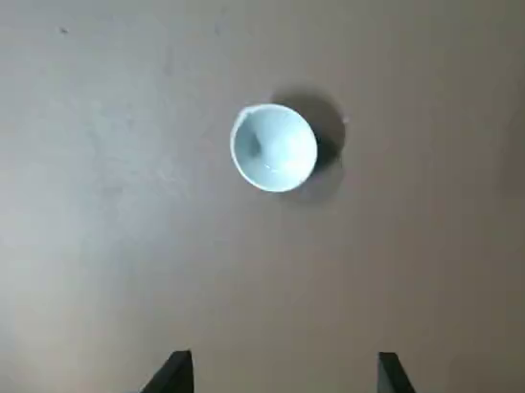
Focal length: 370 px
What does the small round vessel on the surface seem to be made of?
Glazed ceramic or porcelain
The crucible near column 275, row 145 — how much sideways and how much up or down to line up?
left: 18 millimetres, up: 105 millimetres
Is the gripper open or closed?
Open
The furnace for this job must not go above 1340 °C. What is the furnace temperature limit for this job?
1340 °C
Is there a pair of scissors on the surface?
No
